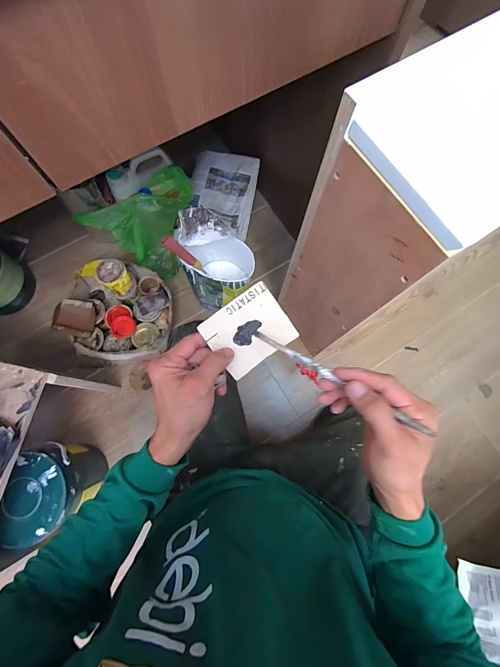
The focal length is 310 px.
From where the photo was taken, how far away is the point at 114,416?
78.6cm

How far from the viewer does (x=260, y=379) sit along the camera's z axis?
829 mm

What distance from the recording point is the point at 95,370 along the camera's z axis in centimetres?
83.2

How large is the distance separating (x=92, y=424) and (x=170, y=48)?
783 mm

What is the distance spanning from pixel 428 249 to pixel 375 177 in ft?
0.309

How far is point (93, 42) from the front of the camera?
0.747 ft

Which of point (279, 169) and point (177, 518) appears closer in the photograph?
point (177, 518)

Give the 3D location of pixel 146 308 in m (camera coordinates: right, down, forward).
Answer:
(-0.265, -0.064, 0.781)

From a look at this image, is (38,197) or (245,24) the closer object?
(245,24)

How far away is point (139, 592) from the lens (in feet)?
0.974

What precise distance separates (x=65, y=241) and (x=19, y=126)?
785 millimetres

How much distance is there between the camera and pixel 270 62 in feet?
1.047

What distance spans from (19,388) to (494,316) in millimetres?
1130

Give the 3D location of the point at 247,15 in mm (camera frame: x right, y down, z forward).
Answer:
(-3, -278, 267)

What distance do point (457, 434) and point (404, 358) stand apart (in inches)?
9.21

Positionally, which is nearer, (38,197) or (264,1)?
(264,1)

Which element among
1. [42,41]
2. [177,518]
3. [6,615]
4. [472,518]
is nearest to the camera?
[42,41]

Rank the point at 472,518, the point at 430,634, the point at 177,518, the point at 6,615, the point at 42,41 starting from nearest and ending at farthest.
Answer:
the point at 42,41
the point at 6,615
the point at 430,634
the point at 177,518
the point at 472,518

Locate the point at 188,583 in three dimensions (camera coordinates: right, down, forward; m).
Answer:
(-0.062, 0.253, 0.310)

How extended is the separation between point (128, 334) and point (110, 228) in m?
0.253

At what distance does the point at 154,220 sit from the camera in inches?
29.49

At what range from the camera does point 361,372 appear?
10.97 inches

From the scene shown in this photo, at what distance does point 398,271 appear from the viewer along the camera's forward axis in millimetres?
365
